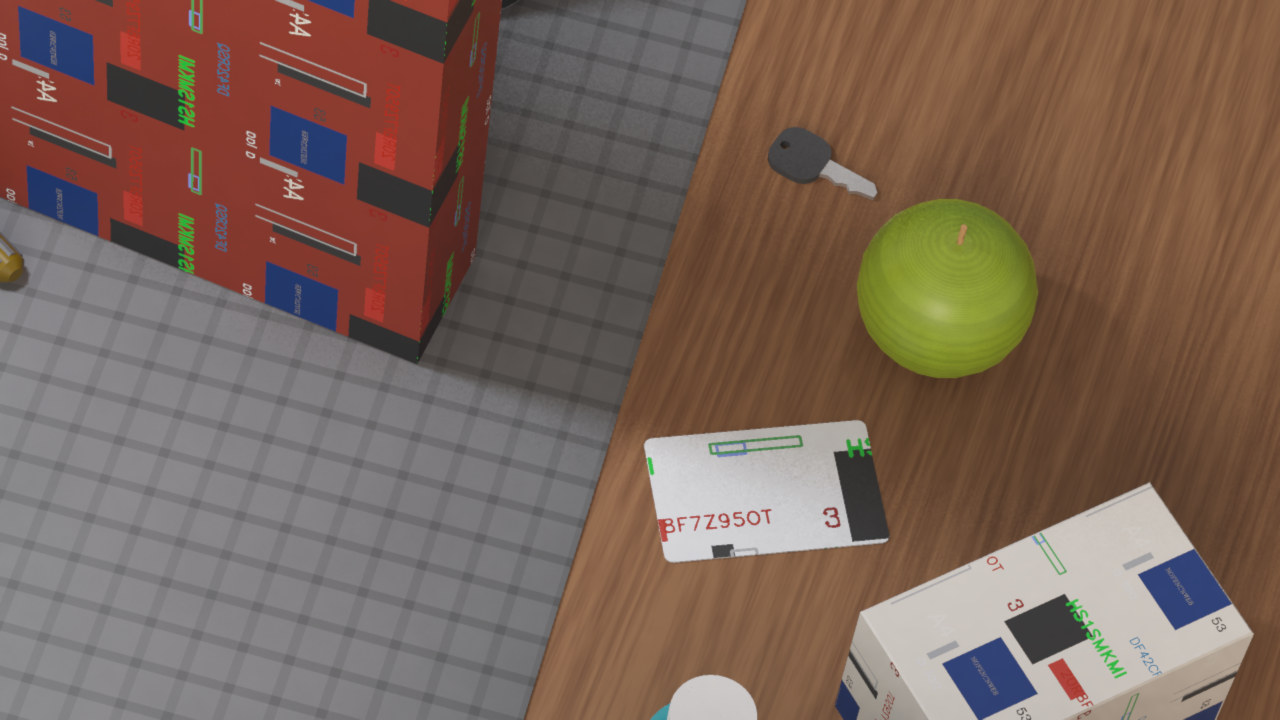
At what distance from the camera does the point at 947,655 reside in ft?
4.925

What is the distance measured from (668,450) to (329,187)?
17.0 centimetres

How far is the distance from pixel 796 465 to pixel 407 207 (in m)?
0.188

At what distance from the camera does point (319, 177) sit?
1.553m

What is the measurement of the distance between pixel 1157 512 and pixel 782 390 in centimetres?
17.0

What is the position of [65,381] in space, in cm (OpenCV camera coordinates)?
(-21.6, 0.8, 161.2)

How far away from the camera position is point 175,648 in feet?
5.102

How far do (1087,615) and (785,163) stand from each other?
10.43 inches

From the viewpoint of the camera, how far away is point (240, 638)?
1.560 metres

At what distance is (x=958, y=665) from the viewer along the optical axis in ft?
4.920

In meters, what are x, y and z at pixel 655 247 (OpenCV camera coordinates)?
(0.006, -0.044, 1.669)

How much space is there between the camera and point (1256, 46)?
1.750 meters

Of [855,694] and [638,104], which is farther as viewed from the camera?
[638,104]

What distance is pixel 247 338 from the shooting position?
1.629 m

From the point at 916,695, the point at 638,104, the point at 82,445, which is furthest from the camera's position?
the point at 638,104

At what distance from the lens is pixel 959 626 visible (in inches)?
59.37

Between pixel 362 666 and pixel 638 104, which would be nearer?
pixel 362 666
